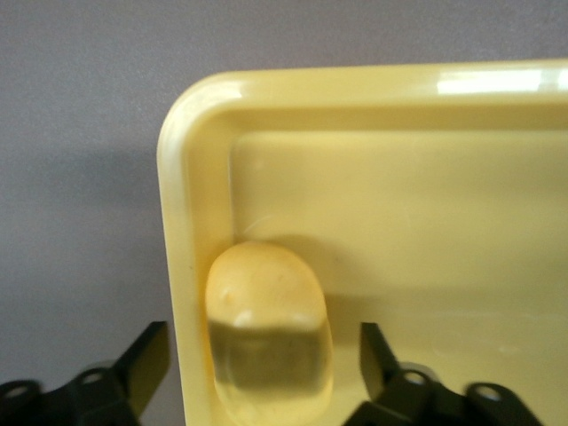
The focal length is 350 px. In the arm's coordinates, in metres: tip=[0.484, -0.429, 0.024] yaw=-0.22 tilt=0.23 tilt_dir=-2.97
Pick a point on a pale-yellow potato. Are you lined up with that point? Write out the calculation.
Pale-yellow potato: pixel (266, 337)
Spot straight below the gripper: (265, 346)
Offset right in the image: about 0.003 m
Offset up in the image: about 0.010 m
Image right, in the arm's axes = (cos(yaw), sin(yaw)) = (cos(-0.22), sin(-0.22)) = (0.976, -0.218)
Image up, in the arm's axes = (-sin(yaw), cos(yaw)) = (0.218, 0.976)
Move = offset right * image right + offset up * image up = 0.003 * (0.976, -0.218) + 0.010 * (0.218, 0.976) = (0.005, 0.009) m
New position = tip + move = (0.484, -0.429) + (0.005, 0.009) = (0.489, -0.420) m
Distance to move = sqrt(0.005^2 + 0.009^2) = 0.010 m
Lined up (within 0.02 m)? 0.010 < 0.02, so yes
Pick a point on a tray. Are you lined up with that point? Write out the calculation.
Tray: pixel (399, 213)
Spot straight below the gripper: (265, 346)
Offset right in the image: about 0.062 m
Offset up in the image: about 0.062 m
Image right, in the arm's axes = (cos(yaw), sin(yaw)) = (cos(-0.22), sin(-0.22)) = (0.976, -0.218)
Image up, in the arm's axes = (-sin(yaw), cos(yaw)) = (0.218, 0.976)
Move = offset right * image right + offset up * image up = 0.062 * (0.976, -0.218) + 0.062 * (0.218, 0.976) = (0.074, 0.047) m
New position = tip + move = (0.484, -0.429) + (0.074, 0.047) = (0.558, -0.382) m
Distance to move = sqrt(0.074^2 + 0.047^2) = 0.088 m
Lined up (within 0.02 m)? 0.088 >= 0.02, so no
